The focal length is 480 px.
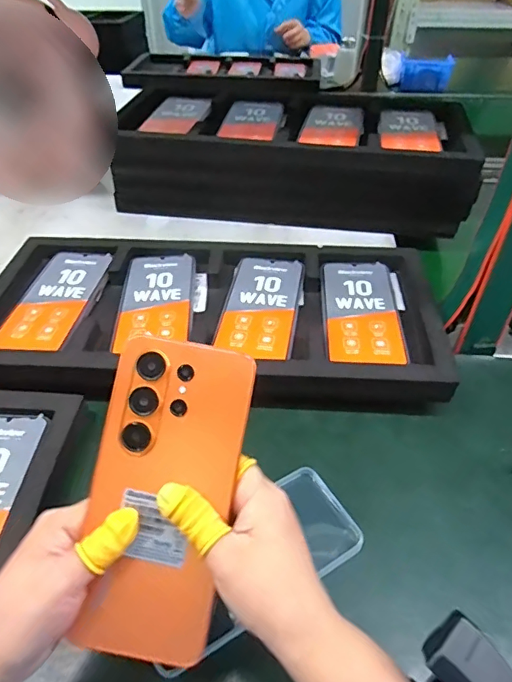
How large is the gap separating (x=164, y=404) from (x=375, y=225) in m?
0.512

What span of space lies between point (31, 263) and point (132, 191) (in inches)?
7.54

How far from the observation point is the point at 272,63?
4.083ft

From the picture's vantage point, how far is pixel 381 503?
402 millimetres

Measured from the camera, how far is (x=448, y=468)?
16.46 inches

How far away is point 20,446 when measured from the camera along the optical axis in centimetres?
42.3

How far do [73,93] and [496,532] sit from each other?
0.865 meters

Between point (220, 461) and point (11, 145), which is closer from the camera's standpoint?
point (220, 461)

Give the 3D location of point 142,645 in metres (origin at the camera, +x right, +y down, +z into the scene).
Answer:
(-0.060, 0.163, 0.256)

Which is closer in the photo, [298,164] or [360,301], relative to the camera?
[360,301]

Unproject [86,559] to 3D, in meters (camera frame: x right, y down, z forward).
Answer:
(-0.087, 0.112, 0.245)

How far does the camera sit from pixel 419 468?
420 mm

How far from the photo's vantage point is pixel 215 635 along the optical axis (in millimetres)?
329

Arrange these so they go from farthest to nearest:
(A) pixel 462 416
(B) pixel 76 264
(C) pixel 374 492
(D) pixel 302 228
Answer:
(D) pixel 302 228, (B) pixel 76 264, (A) pixel 462 416, (C) pixel 374 492

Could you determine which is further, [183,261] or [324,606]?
[183,261]

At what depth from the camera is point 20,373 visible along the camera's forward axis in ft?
1.541

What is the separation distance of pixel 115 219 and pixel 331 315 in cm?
38.4

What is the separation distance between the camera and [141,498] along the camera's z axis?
265mm

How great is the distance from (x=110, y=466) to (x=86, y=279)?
1.143ft

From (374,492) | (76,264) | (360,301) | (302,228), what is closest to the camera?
(374,492)

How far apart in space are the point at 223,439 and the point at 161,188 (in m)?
0.513

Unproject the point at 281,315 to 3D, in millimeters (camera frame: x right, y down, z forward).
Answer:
(28, -27, 509)

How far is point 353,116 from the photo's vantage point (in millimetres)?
686
